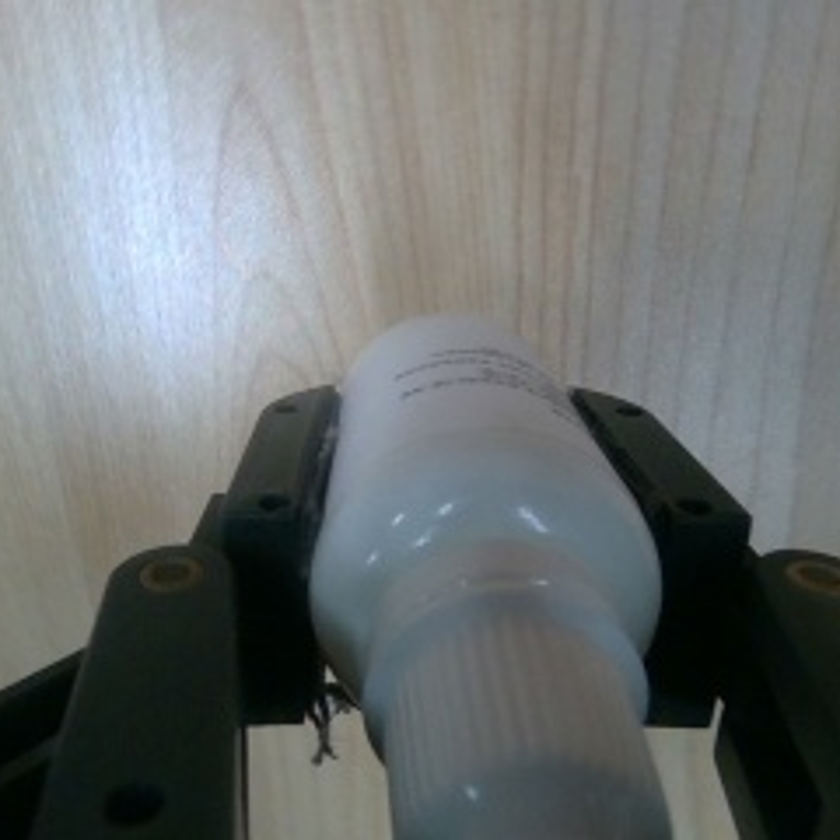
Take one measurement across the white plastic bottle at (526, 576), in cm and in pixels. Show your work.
Actual span ≈ 3.3 cm
Endpoints: (312, 583), (655, 573)
Span in the image = √((655 − 312)² + (583 − 573)²) = 343 px
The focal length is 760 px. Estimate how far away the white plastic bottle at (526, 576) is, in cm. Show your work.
Distance = focal length × actual span ÷ span in the image = 760 × 3.3 ÷ 343 = 7.3 cm
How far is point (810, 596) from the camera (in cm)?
6.9
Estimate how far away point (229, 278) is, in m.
0.138
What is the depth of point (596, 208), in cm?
13.3
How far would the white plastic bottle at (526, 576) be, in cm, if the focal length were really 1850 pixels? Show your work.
Distance = focal length × actual span ÷ span in the image = 1850 × 3.3 ÷ 343 = 17.8 cm
